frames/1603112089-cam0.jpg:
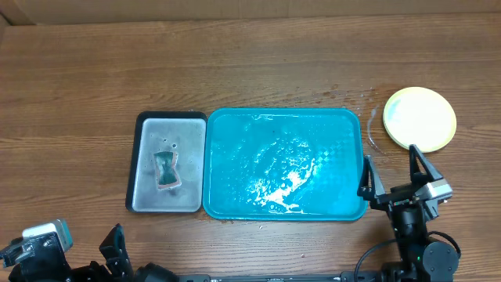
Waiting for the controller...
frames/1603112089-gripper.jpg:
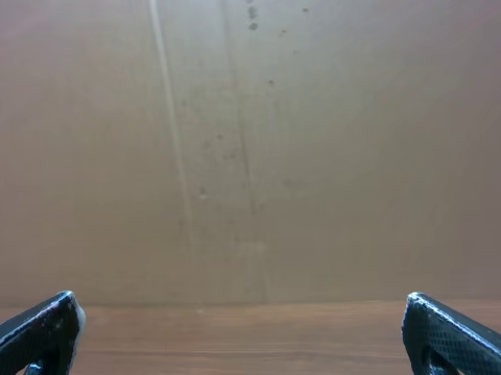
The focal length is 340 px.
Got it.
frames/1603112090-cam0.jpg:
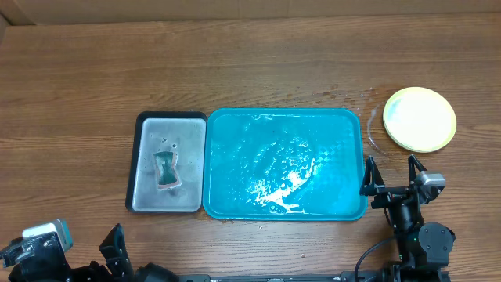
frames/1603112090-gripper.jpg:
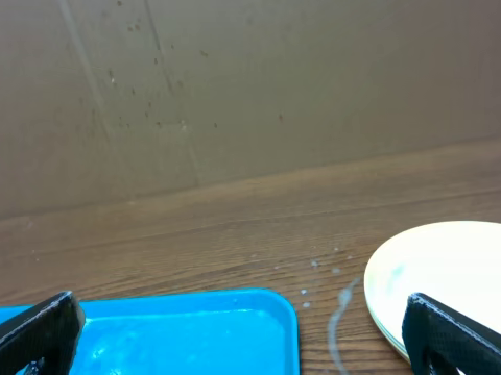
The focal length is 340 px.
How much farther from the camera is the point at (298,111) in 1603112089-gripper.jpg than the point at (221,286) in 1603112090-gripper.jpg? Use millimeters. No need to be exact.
219 millimetres
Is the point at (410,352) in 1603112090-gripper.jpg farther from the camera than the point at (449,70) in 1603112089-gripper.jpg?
no
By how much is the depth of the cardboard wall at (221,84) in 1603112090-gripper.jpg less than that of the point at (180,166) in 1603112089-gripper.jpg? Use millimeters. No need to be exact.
108 millimetres
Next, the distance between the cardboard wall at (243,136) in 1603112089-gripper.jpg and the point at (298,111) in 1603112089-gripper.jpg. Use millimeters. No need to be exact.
112 millimetres
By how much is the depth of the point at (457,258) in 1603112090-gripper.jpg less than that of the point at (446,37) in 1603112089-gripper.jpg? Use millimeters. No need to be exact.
195 millimetres
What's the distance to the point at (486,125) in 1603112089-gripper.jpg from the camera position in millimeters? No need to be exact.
531 millimetres
